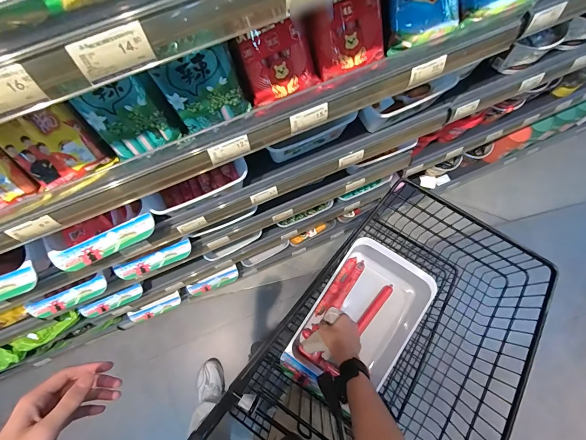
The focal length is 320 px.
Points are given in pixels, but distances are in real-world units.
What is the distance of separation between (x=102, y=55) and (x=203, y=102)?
150 mm

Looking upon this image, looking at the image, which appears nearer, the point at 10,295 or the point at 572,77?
the point at 10,295

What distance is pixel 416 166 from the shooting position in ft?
3.758

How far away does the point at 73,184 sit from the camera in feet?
1.517

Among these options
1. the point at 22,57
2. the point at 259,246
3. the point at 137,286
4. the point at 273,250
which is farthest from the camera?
the point at 273,250

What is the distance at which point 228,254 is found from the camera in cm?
111.4

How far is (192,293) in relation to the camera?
4.223 ft

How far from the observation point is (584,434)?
144.5 cm

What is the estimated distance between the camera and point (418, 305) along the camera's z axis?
2.606ft

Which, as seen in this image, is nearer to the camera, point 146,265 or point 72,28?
point 72,28

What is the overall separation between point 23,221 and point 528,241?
1888 millimetres

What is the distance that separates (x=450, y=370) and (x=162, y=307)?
3.431 feet

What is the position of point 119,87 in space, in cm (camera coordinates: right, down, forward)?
(-21.4, -16.2, 39.4)

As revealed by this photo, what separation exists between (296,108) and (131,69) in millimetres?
261

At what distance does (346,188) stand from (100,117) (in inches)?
28.99

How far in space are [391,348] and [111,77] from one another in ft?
2.497

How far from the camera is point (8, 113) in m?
0.292

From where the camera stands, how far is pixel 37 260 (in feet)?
2.057

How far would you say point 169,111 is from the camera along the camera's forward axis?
443mm

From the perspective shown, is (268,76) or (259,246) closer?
(268,76)

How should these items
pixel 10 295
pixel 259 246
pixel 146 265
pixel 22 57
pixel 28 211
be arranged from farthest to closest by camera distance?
pixel 259 246 > pixel 146 265 > pixel 10 295 > pixel 28 211 > pixel 22 57

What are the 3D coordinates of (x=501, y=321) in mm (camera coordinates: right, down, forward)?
(471, 232, 739)

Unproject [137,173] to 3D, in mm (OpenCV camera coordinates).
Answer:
(-239, -70, 485)
